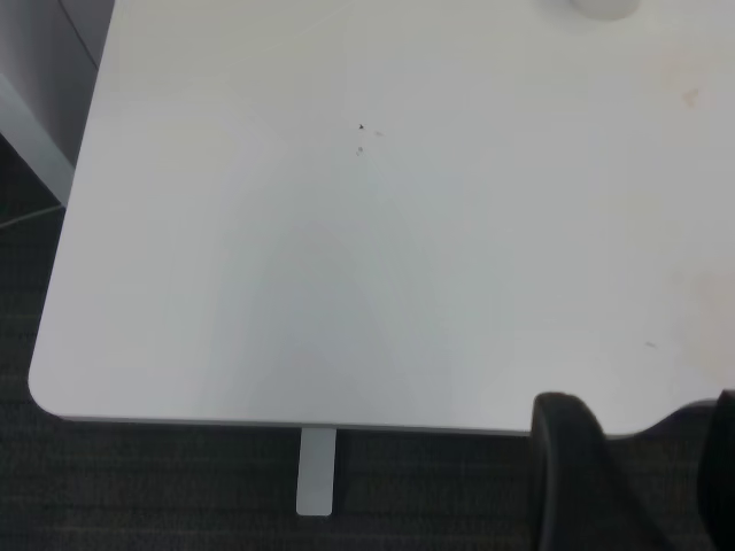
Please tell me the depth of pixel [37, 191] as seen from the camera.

156.8 centimetres

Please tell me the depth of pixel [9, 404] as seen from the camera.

137.9 centimetres

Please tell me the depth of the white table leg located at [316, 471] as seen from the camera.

129.0 centimetres

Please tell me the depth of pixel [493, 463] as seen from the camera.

130.9 centimetres

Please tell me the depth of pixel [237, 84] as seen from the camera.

58.1 centimetres

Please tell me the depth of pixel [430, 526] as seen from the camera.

127.1 centimetres

